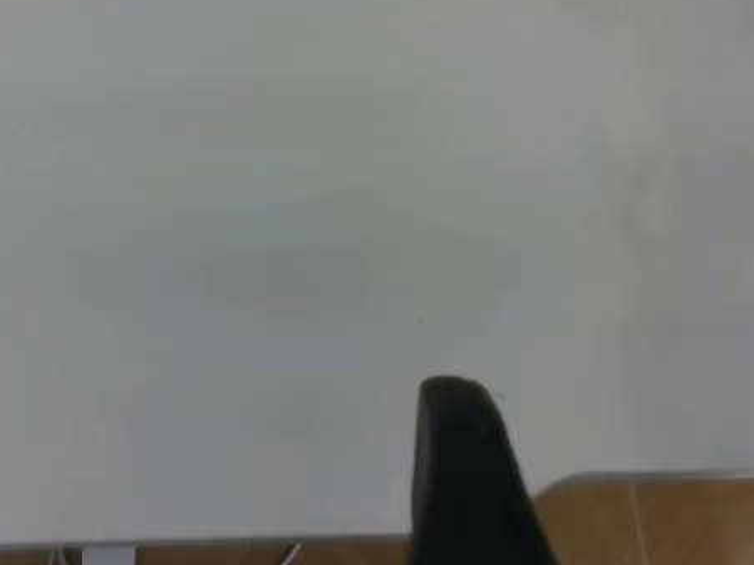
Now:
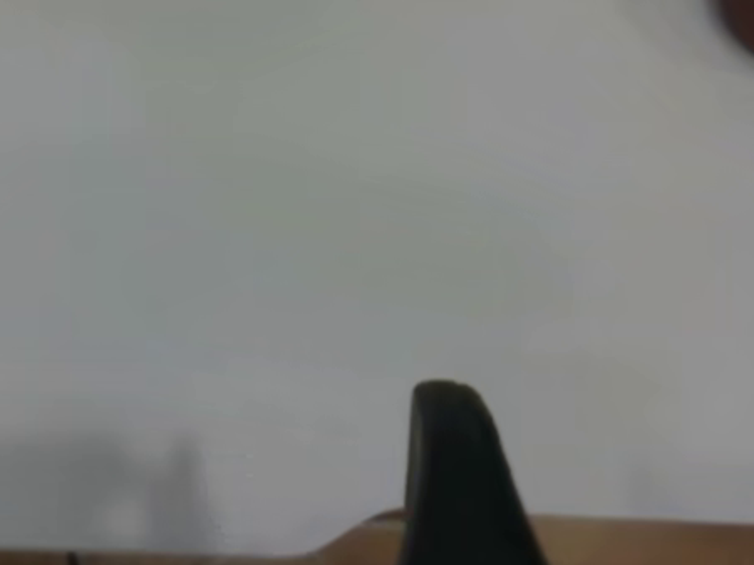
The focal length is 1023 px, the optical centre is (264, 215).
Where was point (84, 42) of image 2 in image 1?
[196, 74]
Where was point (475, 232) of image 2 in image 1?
[604, 196]
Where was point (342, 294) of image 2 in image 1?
[476, 268]
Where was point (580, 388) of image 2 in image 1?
[751, 336]
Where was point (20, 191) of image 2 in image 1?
[149, 207]
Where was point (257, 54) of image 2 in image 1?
[358, 64]
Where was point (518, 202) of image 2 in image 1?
[645, 164]
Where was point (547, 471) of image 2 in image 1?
[732, 425]
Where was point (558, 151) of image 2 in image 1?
[677, 113]
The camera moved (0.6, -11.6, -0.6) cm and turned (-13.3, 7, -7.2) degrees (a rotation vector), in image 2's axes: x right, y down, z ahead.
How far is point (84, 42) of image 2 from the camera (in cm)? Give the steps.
Match in image 1: (196, 74)
Lens distortion: small
Corrected for the turn = (196, 74) rotated by (13.3, -7, 7.2) degrees = (96, -201)
Parallax in y = -201 - 42 = -243 px
Pixels from centre = -201 - 215 = -416 px
Depth = (focal length * move down - pixels from centre * move ahead) / parallax = (1023 * (-11.6) - (-416) * (-0.6)) / (-243) = (-11866.8 - 249.6) / (-243) = -12116.4 / (-243) = 49.9 cm
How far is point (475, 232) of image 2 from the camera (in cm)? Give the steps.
Match in image 1: (604, 196)
Lens distortion: small
Corrected for the turn = (604, 196) rotated by (13.3, -7, 7.2) degrees = (492, -6)
Parallax in y = -6 - 232 = -238 px
Pixels from centre = -6 - 215 = -221 px
Depth = (focal length * move down - pixels from centre * move ahead) / parallax = (1023 * (-11.6) - (-221) * (-0.6)) / (-238) = (-11866.8 - 132.6) / (-238) = -11999.4 / (-238) = 50.4 cm
